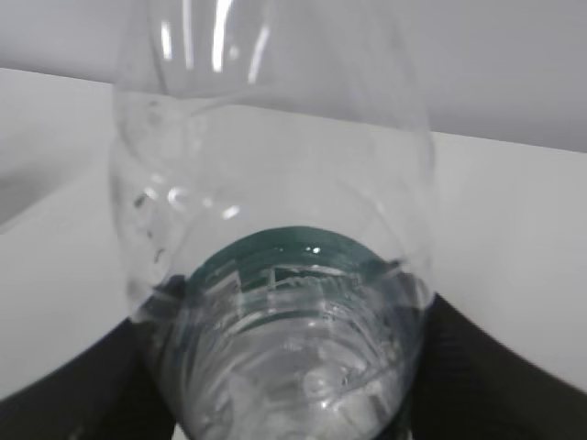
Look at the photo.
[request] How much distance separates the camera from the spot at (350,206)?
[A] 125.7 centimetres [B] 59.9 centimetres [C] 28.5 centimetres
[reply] [C] 28.5 centimetres
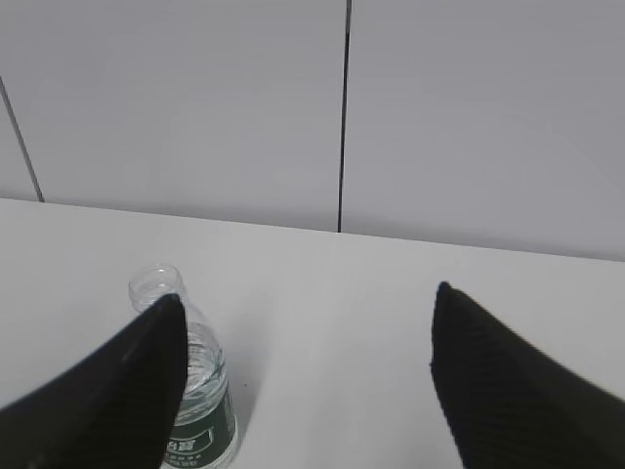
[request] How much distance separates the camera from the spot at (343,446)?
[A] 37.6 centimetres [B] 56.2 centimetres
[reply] [A] 37.6 centimetres
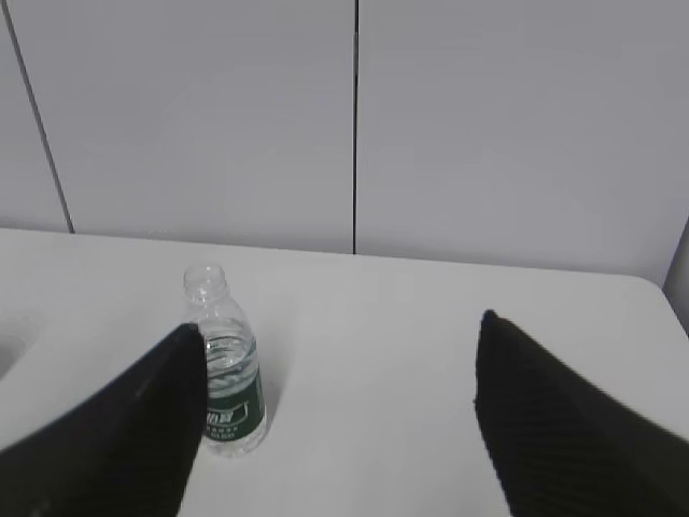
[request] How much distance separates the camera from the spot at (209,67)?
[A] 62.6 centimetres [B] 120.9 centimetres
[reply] [A] 62.6 centimetres
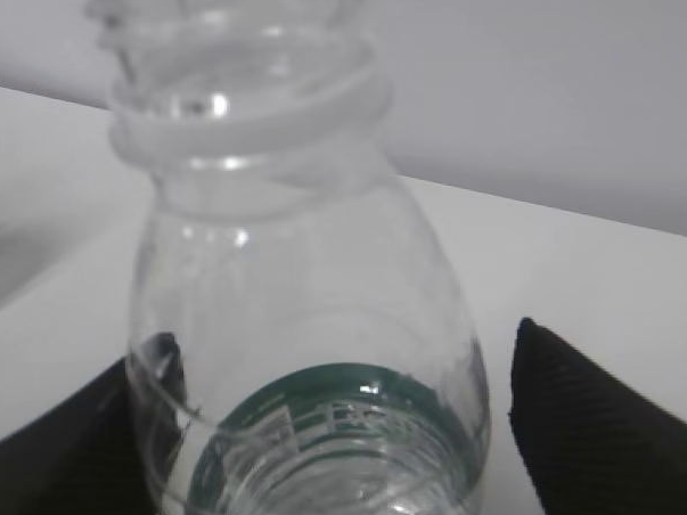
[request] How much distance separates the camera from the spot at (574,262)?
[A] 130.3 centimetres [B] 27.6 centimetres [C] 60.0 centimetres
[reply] [B] 27.6 centimetres
